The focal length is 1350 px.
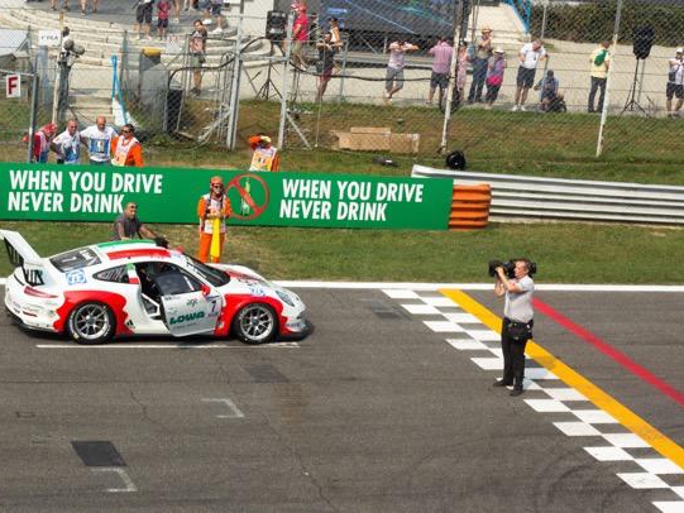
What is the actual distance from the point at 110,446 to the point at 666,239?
49.6ft

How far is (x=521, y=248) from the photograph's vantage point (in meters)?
24.2

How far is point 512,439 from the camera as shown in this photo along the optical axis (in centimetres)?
1503

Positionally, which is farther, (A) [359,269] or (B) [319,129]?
(B) [319,129]

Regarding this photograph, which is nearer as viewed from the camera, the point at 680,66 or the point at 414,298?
the point at 414,298

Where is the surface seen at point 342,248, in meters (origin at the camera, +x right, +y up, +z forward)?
(0.00, 0.14, 23.27)

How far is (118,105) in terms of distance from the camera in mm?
28870

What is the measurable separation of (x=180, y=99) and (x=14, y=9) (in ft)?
27.9

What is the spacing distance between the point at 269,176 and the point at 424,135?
617 centimetres

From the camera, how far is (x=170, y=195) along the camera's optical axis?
77.1 feet

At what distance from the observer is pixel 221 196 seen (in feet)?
67.3

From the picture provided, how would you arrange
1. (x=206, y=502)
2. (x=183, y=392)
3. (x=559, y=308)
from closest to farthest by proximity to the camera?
(x=206, y=502) < (x=183, y=392) < (x=559, y=308)

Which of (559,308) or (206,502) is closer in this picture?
(206,502)

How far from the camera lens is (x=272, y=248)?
22998 millimetres

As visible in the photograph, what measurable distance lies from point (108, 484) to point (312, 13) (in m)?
23.3

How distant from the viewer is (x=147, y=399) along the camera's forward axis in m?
15.3

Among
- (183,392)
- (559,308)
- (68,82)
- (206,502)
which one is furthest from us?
(68,82)

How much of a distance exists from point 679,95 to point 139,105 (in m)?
12.2

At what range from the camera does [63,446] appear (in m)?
13.6

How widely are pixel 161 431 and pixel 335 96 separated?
53.0ft

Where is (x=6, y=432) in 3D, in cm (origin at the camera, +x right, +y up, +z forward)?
(-344, -181, 1381)

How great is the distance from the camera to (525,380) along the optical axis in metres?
17.3

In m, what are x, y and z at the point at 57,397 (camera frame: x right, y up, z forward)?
(-3.18, -1.58, 15.07)
